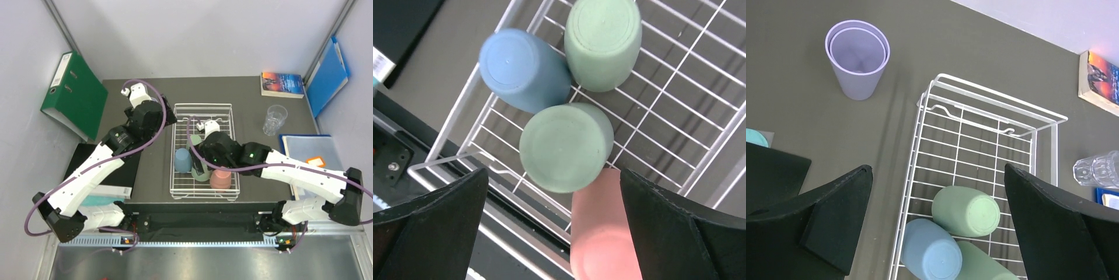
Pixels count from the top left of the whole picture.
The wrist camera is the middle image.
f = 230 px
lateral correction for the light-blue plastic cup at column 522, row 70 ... Left by 2.5 centimetres
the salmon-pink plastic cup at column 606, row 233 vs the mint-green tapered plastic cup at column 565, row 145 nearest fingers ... The mint-green tapered plastic cup
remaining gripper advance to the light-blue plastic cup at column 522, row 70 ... 7.7 centimetres
